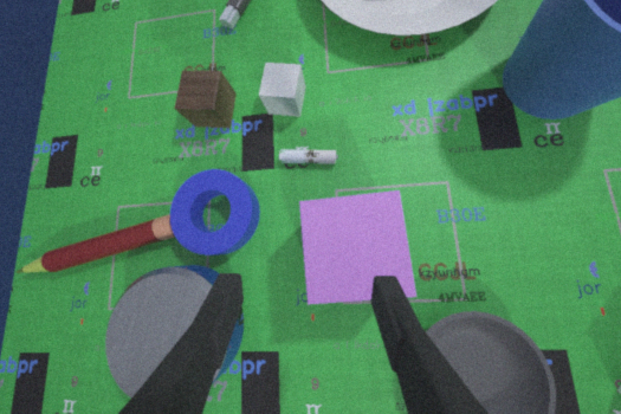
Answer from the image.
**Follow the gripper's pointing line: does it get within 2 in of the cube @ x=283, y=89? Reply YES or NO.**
NO

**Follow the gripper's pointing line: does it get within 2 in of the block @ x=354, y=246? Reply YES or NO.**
YES

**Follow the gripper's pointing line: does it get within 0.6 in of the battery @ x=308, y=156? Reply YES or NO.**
NO

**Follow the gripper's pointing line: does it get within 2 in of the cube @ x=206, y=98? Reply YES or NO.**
NO

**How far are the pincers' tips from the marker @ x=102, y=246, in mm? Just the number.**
191

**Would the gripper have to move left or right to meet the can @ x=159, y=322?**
left

